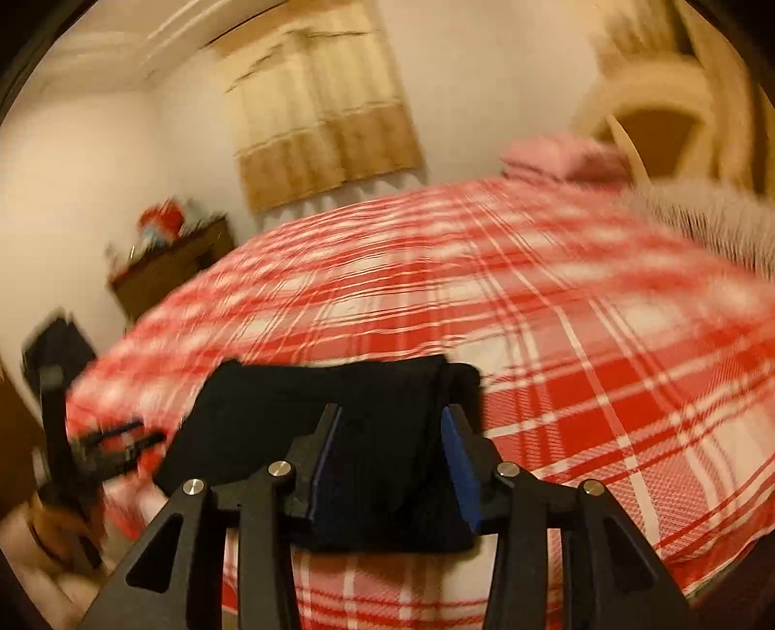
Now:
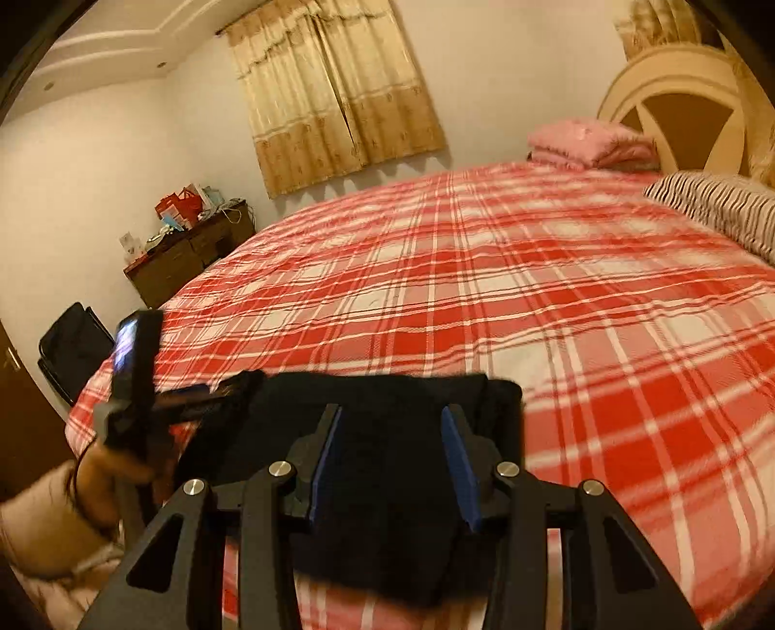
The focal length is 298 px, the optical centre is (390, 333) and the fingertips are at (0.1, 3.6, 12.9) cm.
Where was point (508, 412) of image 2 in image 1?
[467, 390]
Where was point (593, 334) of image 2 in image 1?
[551, 328]
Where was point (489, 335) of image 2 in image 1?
[455, 333]
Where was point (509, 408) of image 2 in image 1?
[468, 387]
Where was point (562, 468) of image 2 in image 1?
[519, 437]
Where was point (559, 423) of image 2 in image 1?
[517, 401]
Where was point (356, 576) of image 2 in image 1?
[341, 546]
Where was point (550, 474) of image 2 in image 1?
[509, 442]
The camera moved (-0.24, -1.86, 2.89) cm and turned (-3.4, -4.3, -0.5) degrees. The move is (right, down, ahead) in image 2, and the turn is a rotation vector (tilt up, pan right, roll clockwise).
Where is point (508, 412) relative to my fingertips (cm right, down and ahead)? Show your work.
Same point in image 1: (467, 390)
Lens distortion: too large to triangulate
Estimated depth ≈ 17.3 cm
Right of the camera ≈ 7.5 cm
Down from the camera ≈ 5.0 cm
Offset = (right, down, depth) − fingertips = (7.5, 5.0, 17.3) − (0.1, 3.6, 12.9) = (7.4, 1.4, 4.4) cm
Between the fingers? no
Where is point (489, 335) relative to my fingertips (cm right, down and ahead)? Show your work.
Same point in image 1: (455, 333)
Lens distortion: small
With the camera's turn undone = (455, 333) rotated by (3.4, 4.3, 0.5) degrees = (479, 316)
Shift in y = 316 − 335 = -19 px
Pixels from centre = 316 − 333 = -17 px
Depth = (focal length × move down − pixels from centre × move ahead) ÷ shift = (298 × (-1.86) − (-17) × 2.89) ÷ (-19) = (-554.28 − (-49.13)) ÷ (-19) = -505.15 ÷ (-19) = 26.6 cm
Right of the camera ≈ 9.2 cm
Down from the camera ≈ 0.2 cm
Offset = (right, down, depth) − fingertips = (9.2, 0.2, 26.6) − (0.1, 3.6, 12.9) = (9.1, -3.4, 13.7) cm
Between the fingers? no
